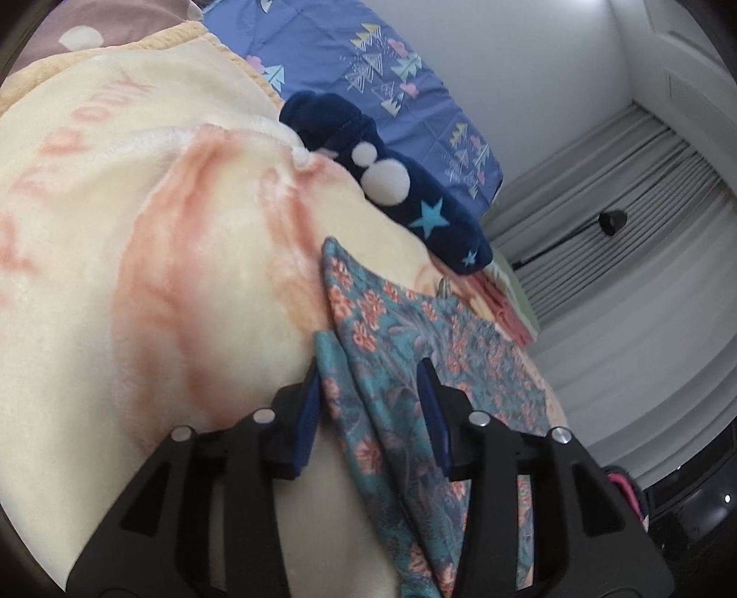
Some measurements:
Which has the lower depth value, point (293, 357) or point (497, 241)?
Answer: point (293, 357)
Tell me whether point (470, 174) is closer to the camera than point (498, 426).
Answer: no
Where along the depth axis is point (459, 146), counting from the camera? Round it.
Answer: 1.10 metres
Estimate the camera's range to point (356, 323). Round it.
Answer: 0.14 metres
